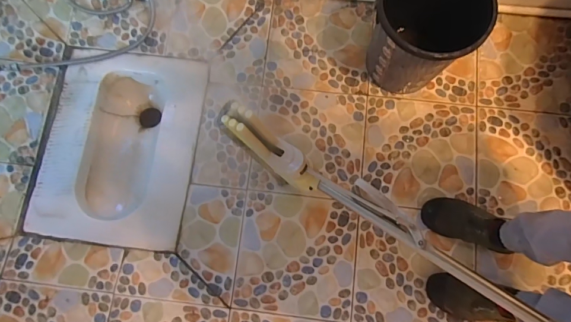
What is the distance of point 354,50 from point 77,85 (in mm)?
810

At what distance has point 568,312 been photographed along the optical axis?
1.977ft

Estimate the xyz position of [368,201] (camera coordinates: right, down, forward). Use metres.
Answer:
(0.150, 0.072, 0.627)

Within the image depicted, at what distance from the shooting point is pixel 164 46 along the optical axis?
103.6 centimetres

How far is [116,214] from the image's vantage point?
0.976 m

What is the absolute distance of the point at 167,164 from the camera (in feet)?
3.146

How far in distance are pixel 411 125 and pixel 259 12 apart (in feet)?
1.825

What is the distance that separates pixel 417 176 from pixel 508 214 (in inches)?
9.64

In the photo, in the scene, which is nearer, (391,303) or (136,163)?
(391,303)

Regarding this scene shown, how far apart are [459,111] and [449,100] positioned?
4.2cm

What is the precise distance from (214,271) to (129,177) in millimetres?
408

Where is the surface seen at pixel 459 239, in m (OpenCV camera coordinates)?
(0.439, 0.199, 0.878)

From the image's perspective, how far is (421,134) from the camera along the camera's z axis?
94.0 centimetres

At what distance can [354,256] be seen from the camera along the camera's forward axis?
88.4 cm

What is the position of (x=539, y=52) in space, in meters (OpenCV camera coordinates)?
(0.723, -0.308, 0.987)

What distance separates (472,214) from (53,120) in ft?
3.804

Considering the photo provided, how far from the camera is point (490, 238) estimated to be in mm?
822

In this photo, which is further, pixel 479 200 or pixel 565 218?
pixel 479 200

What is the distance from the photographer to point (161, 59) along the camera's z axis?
1025 millimetres

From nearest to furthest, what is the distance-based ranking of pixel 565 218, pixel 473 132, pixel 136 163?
pixel 565 218
pixel 473 132
pixel 136 163

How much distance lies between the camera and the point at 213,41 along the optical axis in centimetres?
104.0

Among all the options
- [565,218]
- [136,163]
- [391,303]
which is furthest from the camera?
[136,163]

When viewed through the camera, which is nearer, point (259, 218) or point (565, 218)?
point (565, 218)
